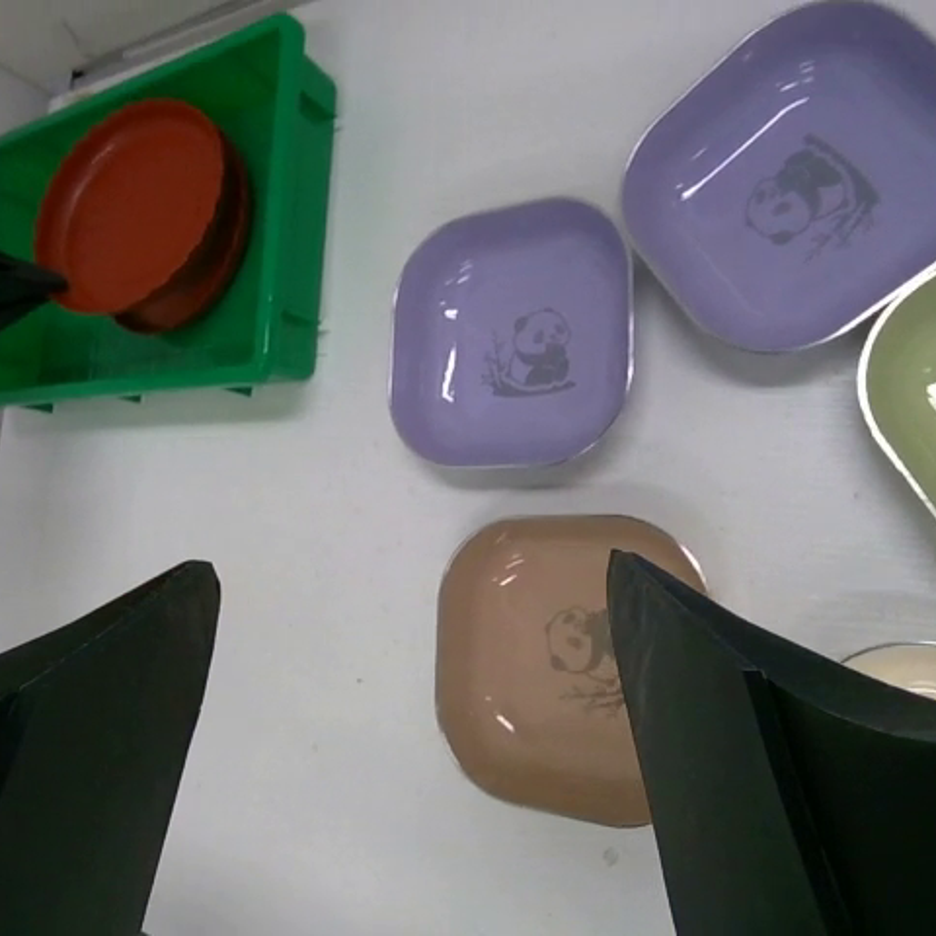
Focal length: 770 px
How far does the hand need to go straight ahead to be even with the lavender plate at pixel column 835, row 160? About 26.4 centimetres, forward only.
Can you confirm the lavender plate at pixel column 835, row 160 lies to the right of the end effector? Yep.
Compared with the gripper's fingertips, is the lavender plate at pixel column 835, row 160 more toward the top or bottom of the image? The lavender plate at pixel column 835, row 160 is closer to the top edge than the gripper's fingertips.
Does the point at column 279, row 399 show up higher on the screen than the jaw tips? Yep.
